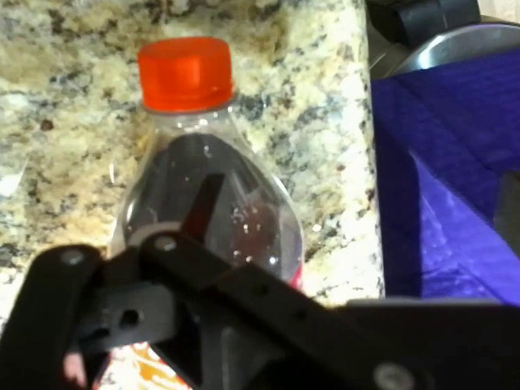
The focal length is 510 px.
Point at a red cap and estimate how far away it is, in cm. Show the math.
Pixel: (185, 63)
Endpoints: (140, 79), (231, 70)
Span in the image = sqrt((231 - 140)^2 + (79 - 70)^2) = 91 px
Physical span: about 2.9 cm
Distance = focal length * physical span / span in the image = 510 * 2.9 / 91 = 16.3 cm
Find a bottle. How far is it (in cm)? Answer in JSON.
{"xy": [200, 148], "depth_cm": 16.4}
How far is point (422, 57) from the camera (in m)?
0.458
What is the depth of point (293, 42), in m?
0.209
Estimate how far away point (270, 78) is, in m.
0.212
